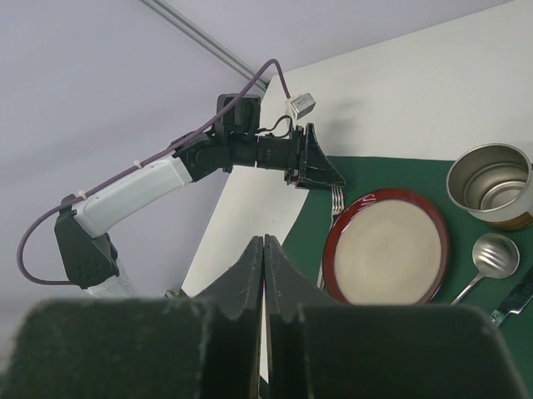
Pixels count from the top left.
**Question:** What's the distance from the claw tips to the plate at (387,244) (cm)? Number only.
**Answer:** 36.8

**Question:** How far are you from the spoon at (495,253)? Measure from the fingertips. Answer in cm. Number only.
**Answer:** 32.3

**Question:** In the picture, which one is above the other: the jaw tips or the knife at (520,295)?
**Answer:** the jaw tips

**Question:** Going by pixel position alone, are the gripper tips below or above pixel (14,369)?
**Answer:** above

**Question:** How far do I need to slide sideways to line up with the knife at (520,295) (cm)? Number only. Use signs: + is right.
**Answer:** 26.8

